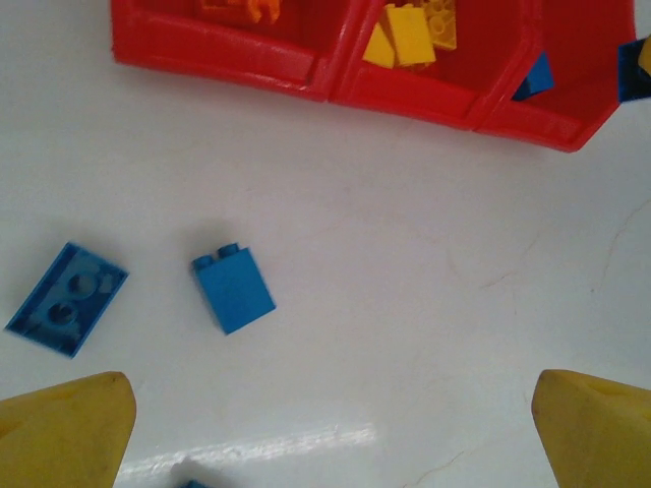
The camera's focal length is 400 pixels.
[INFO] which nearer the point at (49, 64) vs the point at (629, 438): the point at (629, 438)
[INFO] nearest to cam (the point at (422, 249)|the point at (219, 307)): the point at (219, 307)
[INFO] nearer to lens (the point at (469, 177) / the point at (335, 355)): the point at (335, 355)
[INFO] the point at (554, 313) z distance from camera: 14.5 in
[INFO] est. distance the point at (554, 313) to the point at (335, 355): 8.9 in
